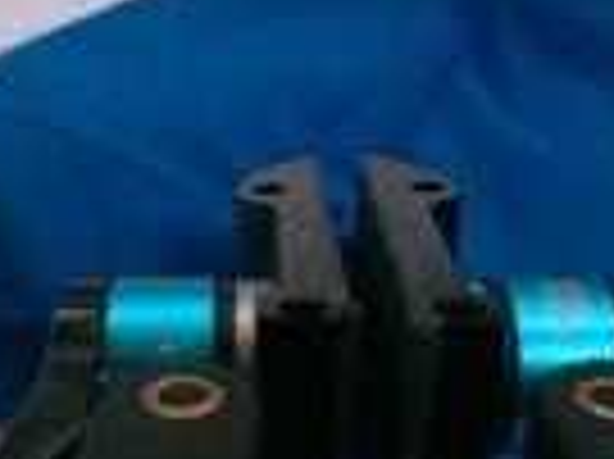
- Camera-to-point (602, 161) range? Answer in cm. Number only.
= 16.1
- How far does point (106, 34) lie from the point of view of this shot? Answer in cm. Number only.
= 15.7
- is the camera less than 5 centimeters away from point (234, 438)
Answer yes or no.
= no
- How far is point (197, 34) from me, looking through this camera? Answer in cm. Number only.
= 15.6
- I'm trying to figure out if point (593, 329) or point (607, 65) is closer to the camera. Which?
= point (593, 329)
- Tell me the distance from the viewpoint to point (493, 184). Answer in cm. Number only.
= 15.3
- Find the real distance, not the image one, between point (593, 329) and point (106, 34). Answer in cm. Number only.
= 9.8
